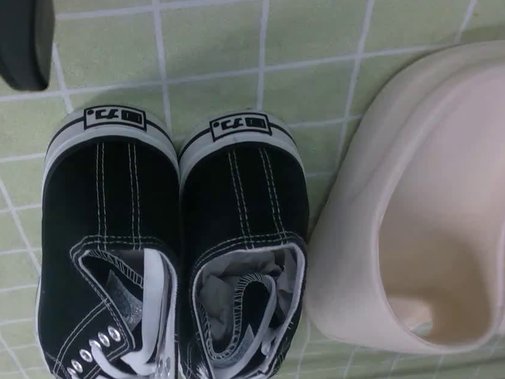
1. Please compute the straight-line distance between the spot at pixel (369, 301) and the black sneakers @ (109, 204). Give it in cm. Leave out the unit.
17.8
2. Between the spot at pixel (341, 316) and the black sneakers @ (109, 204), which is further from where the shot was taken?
spot at pixel (341, 316)
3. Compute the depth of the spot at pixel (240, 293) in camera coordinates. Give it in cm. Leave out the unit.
29.2
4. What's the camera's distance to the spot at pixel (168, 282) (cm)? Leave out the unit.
25.0
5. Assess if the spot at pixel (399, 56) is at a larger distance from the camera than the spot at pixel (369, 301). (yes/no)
no
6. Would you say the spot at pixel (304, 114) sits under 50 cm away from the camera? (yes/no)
yes
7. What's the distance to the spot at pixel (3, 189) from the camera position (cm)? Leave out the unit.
30.2
